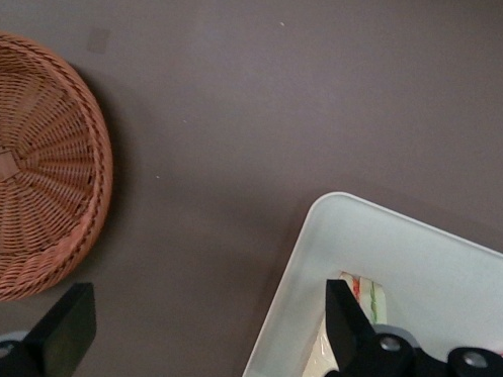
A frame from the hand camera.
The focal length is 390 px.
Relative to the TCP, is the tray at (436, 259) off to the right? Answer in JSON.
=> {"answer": true}
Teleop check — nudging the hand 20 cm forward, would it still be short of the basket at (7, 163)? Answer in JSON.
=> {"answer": true}
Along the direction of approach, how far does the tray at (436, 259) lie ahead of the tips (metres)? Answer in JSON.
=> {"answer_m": 0.234}
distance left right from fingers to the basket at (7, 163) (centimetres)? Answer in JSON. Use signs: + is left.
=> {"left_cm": 25.8}
